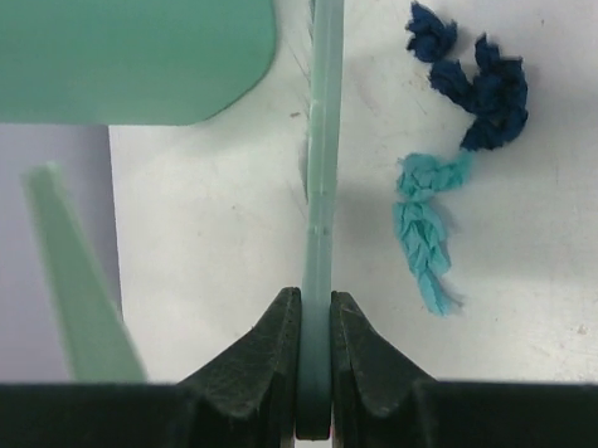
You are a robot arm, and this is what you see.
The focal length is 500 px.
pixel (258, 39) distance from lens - 0.42 m
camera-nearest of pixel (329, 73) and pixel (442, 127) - pixel (329, 73)
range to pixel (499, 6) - 0.29 m
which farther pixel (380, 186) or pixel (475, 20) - pixel (380, 186)
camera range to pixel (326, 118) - 0.15 m
